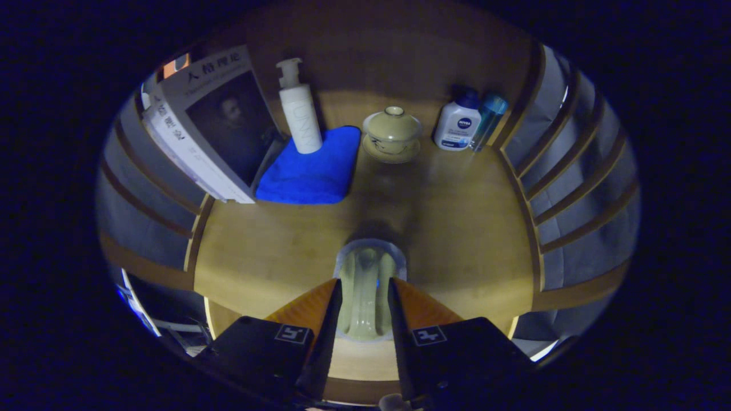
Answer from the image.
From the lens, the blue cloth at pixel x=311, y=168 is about 24.2 cm away.
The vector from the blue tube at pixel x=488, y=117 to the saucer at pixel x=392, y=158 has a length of 17.4 cm.
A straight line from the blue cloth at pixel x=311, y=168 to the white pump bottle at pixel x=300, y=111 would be 9.6 cm long.
